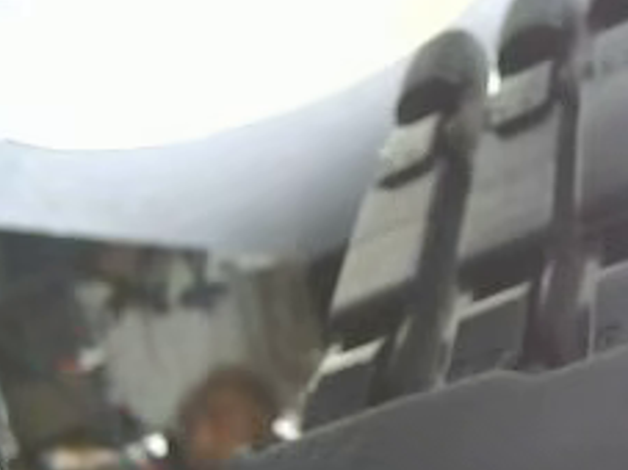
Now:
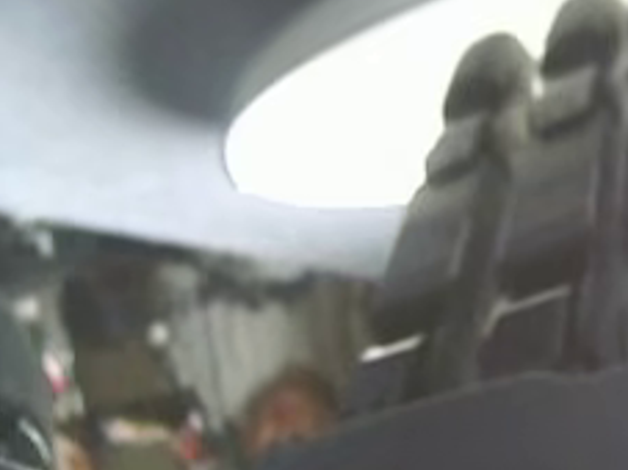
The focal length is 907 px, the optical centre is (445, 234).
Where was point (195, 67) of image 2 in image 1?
out of view
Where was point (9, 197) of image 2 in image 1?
out of view
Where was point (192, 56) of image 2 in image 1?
out of view
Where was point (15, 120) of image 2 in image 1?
out of view
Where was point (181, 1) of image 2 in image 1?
out of view
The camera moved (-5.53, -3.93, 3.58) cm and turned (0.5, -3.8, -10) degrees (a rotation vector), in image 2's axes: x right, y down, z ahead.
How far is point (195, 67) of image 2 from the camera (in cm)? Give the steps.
Same point in image 1: out of view, so can't triangulate
Depth by eye ≈ 24.9 cm
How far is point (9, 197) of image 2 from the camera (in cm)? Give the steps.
Same point in image 1: out of view, so can't triangulate
Depth by eye ≈ 32.3 cm
